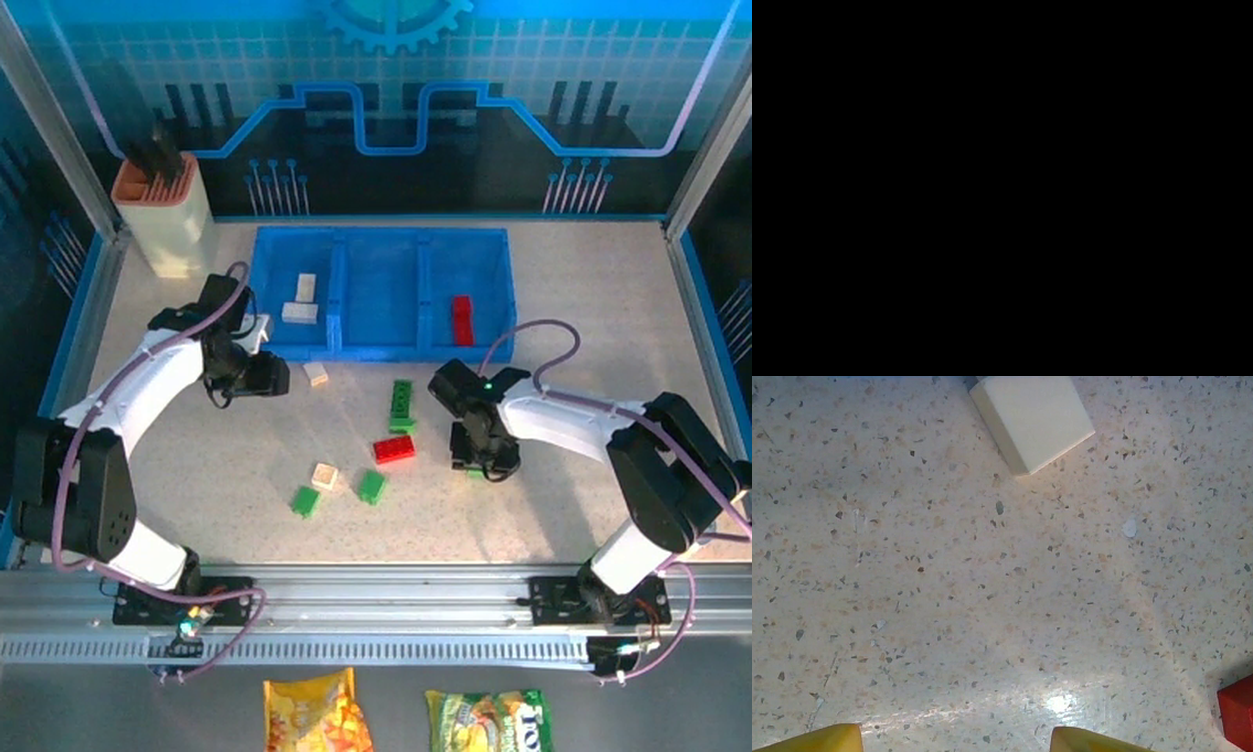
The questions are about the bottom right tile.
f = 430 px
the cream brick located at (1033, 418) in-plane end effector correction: Right: 2.7 cm / up: 5.8 cm.
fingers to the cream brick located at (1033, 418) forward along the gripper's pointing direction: 10.2 cm.
